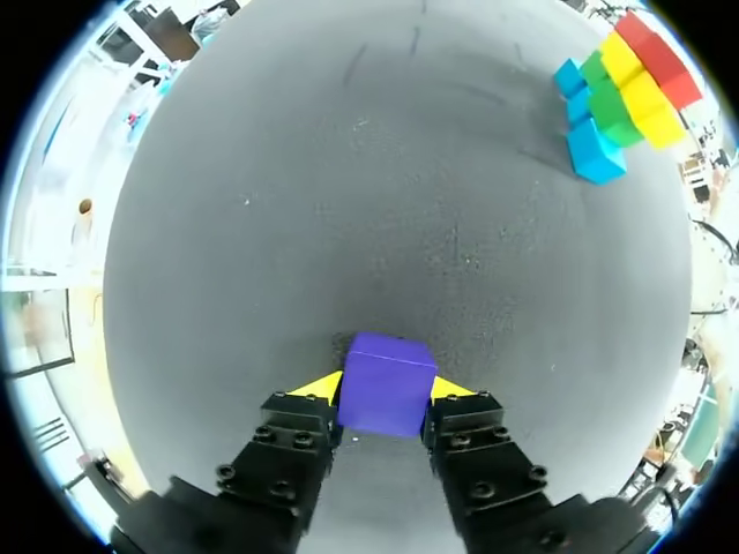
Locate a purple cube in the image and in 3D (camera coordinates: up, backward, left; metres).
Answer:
[388,381], at (-0.031, -0.072, -0.002)

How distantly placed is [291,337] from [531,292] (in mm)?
120

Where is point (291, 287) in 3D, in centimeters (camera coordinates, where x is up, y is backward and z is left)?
(-0.3, -10.4, 4.0)

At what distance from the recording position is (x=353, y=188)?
10.5 centimetres

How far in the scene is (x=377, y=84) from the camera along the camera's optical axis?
10.4 cm

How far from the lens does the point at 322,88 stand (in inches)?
4.08

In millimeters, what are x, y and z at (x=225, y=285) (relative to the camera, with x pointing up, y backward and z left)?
(-2, -103, 77)

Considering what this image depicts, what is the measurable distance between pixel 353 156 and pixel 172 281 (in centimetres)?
12.2

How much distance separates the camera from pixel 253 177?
4.06 inches

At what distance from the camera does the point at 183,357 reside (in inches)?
4.04

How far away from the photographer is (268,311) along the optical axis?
104 millimetres

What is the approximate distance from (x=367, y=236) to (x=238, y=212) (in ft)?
0.22

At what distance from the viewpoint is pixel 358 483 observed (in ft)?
0.35

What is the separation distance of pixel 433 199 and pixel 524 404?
4.82 inches

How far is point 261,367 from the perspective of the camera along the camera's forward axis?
104 mm
